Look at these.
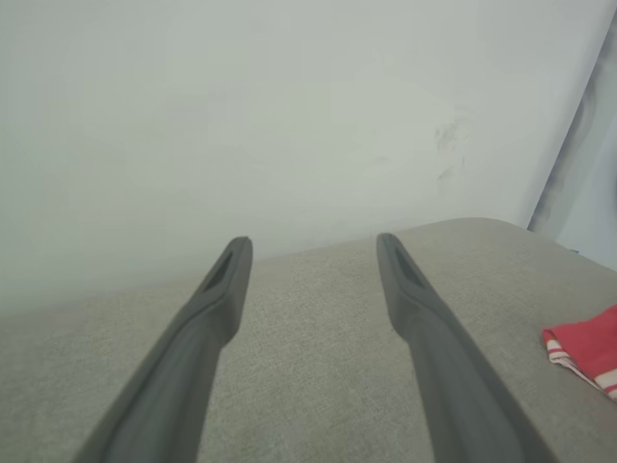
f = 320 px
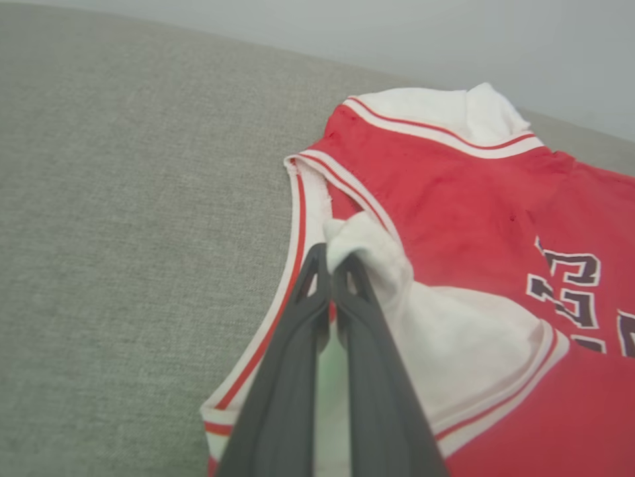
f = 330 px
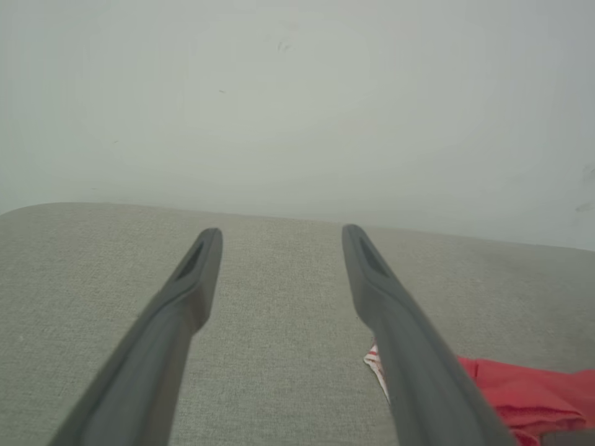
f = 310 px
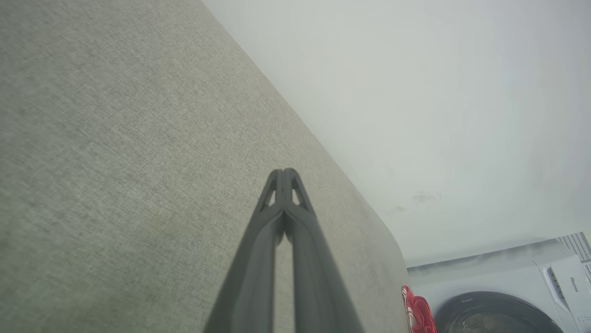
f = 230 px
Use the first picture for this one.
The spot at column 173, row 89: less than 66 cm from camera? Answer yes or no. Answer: Yes.
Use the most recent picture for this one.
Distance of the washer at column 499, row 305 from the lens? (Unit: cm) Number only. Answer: 88.0
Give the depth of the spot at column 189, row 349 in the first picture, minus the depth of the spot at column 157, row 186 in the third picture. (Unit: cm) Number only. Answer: -58.2
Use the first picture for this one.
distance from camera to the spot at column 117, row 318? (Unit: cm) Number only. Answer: 29.1
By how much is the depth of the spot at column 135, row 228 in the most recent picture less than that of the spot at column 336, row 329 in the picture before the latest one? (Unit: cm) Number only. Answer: 15.2
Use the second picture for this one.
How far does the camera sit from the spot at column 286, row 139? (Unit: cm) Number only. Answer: 23.1
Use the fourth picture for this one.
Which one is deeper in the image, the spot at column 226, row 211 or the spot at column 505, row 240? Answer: spot at column 505, row 240
